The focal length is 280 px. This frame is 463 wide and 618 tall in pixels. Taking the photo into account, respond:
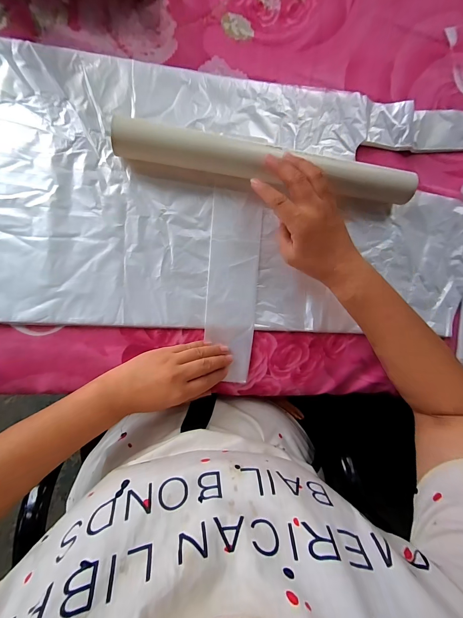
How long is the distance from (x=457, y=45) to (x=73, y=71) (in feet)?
1.630

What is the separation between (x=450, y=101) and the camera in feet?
1.252

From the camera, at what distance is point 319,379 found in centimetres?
38.2

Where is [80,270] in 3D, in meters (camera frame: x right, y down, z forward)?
(-0.177, -0.045, 0.327)

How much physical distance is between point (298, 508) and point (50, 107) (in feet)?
1.539

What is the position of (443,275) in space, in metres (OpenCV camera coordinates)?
(0.295, -0.046, 0.388)

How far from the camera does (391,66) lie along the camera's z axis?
37.0 centimetres

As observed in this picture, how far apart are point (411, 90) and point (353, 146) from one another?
0.387 ft

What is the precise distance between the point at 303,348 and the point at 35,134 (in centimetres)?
40.6

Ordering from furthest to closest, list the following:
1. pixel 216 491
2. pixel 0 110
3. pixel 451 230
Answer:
pixel 451 230 > pixel 0 110 > pixel 216 491

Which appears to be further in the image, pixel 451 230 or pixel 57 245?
pixel 451 230

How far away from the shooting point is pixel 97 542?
0.195m

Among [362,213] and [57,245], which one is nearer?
[57,245]

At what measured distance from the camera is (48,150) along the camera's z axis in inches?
12.36

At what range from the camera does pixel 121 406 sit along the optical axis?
0.299 m

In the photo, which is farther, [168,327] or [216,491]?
[168,327]

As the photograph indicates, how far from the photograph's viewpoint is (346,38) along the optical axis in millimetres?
362

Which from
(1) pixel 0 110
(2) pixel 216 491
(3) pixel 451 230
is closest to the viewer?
(2) pixel 216 491

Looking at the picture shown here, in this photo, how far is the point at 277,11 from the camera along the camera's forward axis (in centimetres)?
34.7

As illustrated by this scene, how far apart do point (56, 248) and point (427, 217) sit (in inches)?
18.90

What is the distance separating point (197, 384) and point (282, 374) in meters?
0.122

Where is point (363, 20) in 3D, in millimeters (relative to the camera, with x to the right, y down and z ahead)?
(173, -376, 364)

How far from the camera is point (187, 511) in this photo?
0.218 meters
